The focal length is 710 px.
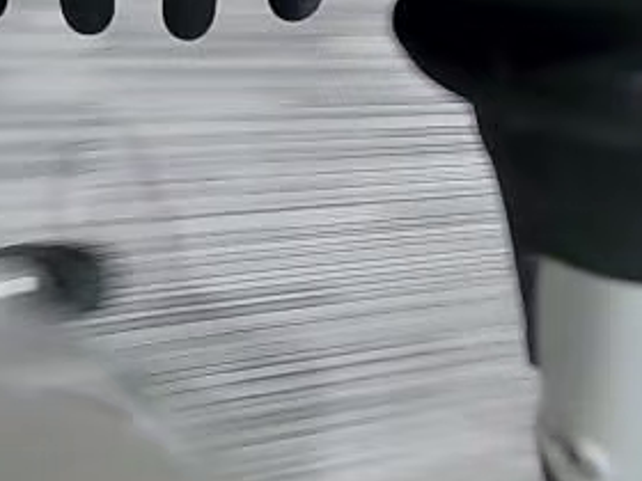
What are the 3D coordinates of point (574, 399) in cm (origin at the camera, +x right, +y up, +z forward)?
(2.8, -1.8, 9.1)

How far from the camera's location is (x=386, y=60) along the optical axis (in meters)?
0.79

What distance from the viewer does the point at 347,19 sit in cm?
76.0

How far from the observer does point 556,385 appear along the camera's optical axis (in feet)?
0.30

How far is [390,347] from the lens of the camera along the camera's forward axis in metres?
0.77

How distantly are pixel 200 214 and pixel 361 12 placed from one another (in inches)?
11.30

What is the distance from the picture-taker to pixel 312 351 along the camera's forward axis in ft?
2.38

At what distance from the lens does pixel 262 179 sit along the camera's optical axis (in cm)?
70.3

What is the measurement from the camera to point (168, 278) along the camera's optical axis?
2.132 ft

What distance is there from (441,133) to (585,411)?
74.8 cm

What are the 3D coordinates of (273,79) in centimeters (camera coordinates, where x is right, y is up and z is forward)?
(-4.7, 16.3, 71.2)

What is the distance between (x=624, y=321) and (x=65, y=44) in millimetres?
611

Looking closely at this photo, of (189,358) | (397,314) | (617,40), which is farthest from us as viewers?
(397,314)

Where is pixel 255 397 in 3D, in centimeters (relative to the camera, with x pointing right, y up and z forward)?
(-6.4, -14.8, 69.2)

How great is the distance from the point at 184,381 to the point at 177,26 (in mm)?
507

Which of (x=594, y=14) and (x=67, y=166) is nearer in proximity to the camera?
(x=594, y=14)

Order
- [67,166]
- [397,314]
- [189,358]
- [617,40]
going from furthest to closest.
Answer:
[397,314]
[189,358]
[67,166]
[617,40]

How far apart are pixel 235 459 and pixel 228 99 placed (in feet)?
1.11

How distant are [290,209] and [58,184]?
0.761ft

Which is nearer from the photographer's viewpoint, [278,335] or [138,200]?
[138,200]

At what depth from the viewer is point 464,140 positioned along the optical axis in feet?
2.74

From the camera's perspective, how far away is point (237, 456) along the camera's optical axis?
680 mm
